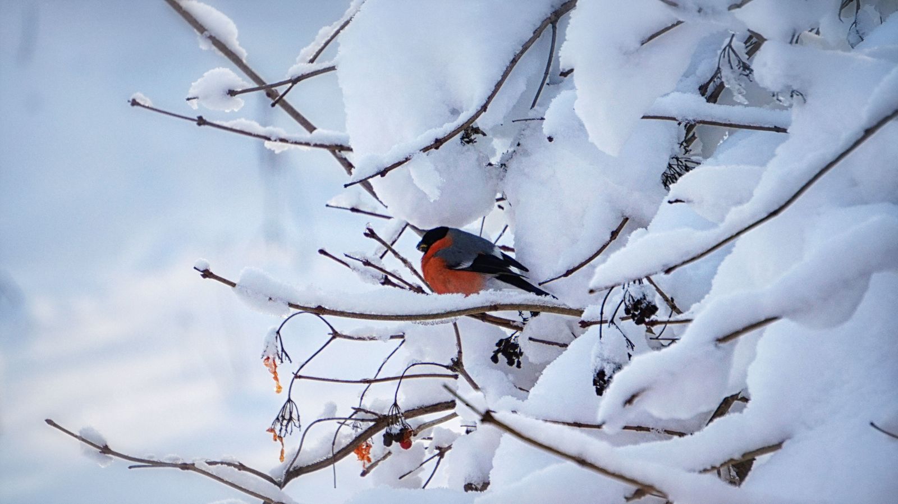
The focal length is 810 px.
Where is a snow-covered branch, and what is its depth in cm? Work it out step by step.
Position in the image: (189, 467)
Edge pixels: (44, 420), (290, 499)
Span in pixels = √((290 − 44)² + (499 − 420)²) = 258 px
Actual span ≈ 26.6 cm
Distance = focal length × actual span ÷ span in pixels = 810 × 26.6 ÷ 258 = 83.5 cm
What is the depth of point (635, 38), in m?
0.589
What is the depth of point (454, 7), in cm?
100.0
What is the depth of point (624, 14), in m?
0.587
